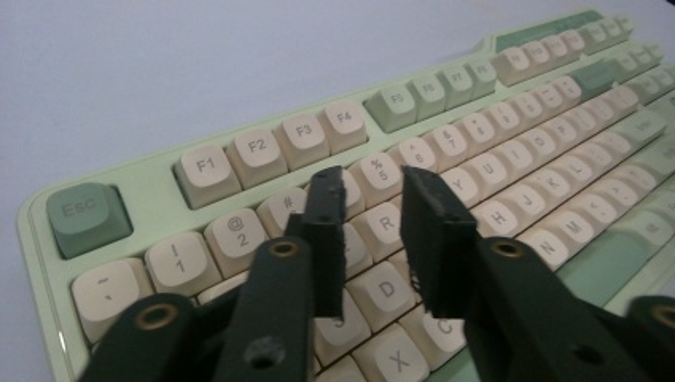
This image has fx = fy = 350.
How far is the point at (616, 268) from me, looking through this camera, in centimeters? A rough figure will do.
I'd say 14 centimeters.
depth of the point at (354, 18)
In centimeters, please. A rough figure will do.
Maybe 25 centimeters.
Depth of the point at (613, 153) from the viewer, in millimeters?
Close to 170 millimeters.
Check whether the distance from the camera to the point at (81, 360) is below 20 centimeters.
yes
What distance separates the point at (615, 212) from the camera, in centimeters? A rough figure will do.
That's 15 centimeters.
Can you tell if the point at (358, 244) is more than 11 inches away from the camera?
no
